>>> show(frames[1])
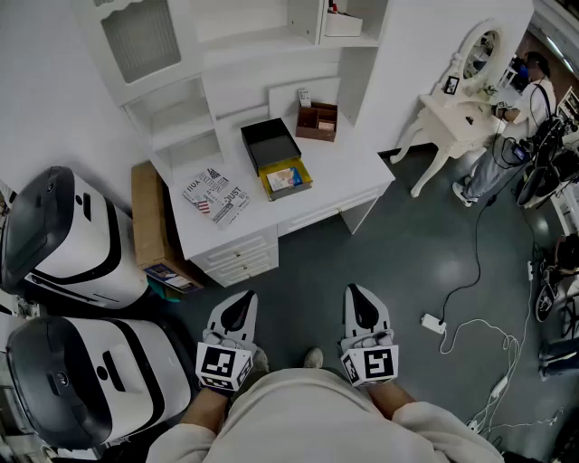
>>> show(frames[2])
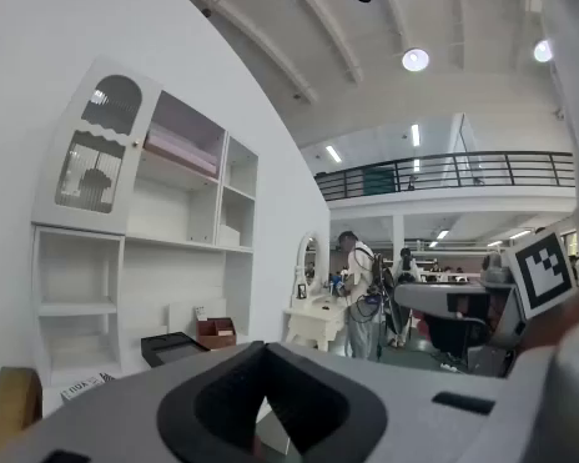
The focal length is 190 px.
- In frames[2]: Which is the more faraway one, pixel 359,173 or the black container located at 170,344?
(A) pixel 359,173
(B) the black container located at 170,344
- A
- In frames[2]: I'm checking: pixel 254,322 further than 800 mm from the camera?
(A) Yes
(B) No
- A
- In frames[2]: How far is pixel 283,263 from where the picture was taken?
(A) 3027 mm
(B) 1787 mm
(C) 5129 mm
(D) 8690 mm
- B
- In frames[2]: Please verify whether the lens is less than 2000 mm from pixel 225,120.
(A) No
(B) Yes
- B
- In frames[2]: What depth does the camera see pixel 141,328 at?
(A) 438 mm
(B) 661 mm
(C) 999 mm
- B
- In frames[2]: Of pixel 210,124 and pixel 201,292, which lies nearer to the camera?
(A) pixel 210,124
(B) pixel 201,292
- A
